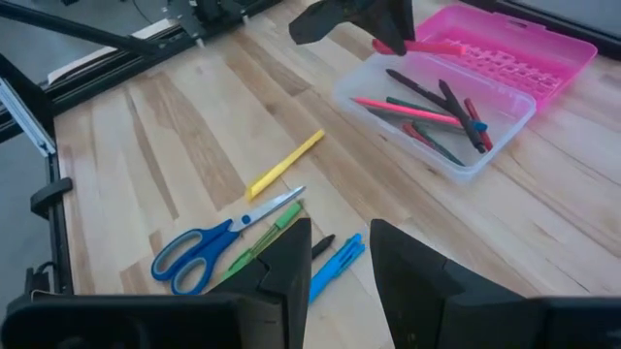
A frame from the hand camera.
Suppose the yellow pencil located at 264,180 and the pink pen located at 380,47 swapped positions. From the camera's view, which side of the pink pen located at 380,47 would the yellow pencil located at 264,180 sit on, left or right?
Right.
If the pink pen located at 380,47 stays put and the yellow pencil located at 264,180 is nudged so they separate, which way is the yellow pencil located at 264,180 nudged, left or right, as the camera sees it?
Left.
